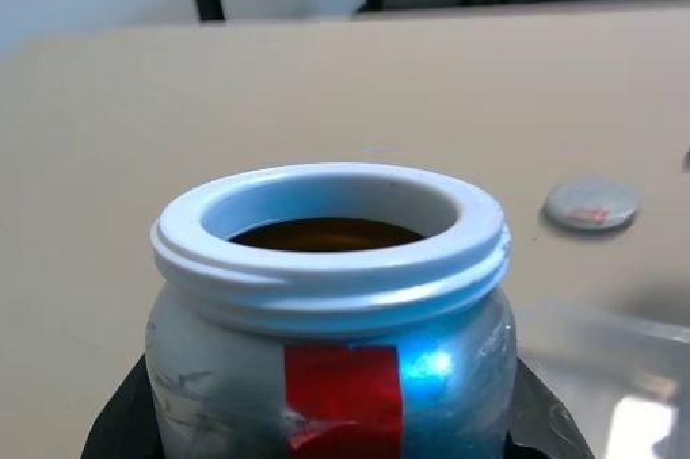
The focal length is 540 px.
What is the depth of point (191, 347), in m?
0.07
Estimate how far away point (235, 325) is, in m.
0.07
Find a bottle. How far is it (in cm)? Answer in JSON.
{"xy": [332, 344], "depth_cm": 7.0}
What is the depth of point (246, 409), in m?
0.07
